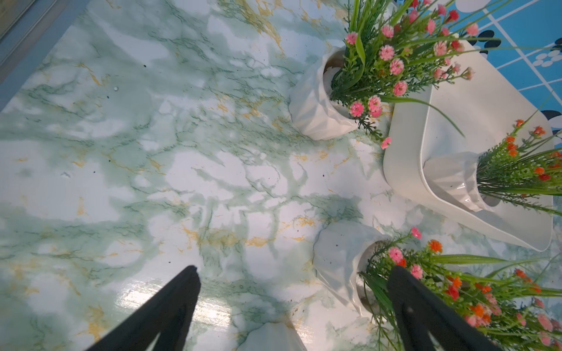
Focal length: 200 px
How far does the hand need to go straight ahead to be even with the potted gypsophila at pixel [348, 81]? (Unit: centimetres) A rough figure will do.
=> 14 centimetres
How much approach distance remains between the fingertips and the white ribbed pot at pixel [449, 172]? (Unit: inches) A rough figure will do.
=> 8 inches
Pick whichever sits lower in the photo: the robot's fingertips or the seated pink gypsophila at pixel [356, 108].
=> the robot's fingertips
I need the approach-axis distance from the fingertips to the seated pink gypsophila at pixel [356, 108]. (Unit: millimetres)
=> 88 millimetres
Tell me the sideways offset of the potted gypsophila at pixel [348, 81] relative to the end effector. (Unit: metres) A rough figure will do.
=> right 0.06 metres
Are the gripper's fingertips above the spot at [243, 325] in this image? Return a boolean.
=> true
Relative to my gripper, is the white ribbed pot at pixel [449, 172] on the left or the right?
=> right
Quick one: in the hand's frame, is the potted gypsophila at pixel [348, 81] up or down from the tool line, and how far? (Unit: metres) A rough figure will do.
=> up 0.07 metres
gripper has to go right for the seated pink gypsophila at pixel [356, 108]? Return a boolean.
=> true
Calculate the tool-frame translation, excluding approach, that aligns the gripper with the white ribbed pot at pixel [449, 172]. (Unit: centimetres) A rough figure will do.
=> right 24 centimetres and down 6 centimetres
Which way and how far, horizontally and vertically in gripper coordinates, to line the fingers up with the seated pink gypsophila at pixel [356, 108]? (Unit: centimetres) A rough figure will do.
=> right 5 centimetres and up 6 centimetres
